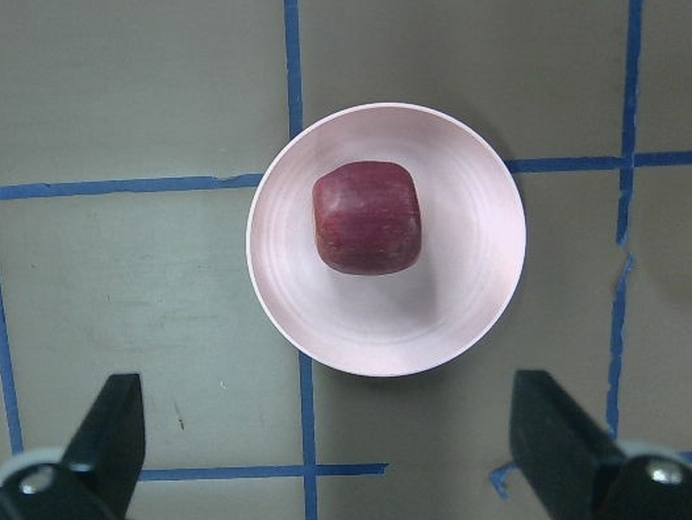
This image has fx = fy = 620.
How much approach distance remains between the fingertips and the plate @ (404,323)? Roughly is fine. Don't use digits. thirty centimetres
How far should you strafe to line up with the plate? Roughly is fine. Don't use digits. right by seven centimetres
